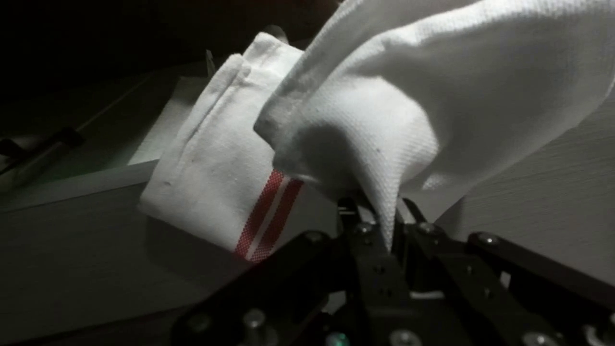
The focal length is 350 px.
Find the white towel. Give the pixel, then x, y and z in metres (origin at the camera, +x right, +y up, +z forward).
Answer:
(384, 125), at (0.030, 0.019, 0.137)

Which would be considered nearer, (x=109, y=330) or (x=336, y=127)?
(x=336, y=127)

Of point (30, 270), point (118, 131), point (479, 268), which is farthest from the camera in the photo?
point (118, 131)

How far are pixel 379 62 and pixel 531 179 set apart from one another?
195 millimetres

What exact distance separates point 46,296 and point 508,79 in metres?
0.323

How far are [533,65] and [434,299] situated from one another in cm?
9.5

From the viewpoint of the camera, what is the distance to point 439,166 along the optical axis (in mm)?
160

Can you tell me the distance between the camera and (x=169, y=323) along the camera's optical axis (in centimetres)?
28.5

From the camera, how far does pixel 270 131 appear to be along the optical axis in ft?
0.548

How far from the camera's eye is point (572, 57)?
126mm

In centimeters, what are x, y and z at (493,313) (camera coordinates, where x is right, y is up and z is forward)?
(4.3, -3.2, 8.1)

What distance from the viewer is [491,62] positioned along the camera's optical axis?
0.433 feet

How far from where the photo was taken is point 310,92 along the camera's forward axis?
0.153 meters

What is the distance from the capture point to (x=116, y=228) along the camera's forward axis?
0.789ft

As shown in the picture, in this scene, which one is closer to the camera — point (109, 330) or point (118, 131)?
point (109, 330)

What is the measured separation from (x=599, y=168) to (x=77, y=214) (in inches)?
14.71

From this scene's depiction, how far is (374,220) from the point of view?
0.451ft

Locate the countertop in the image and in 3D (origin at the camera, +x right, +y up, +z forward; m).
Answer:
[542,182], at (0.177, -0.006, 0.266)

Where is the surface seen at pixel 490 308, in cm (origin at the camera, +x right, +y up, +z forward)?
(4.3, -3.2, 8.3)
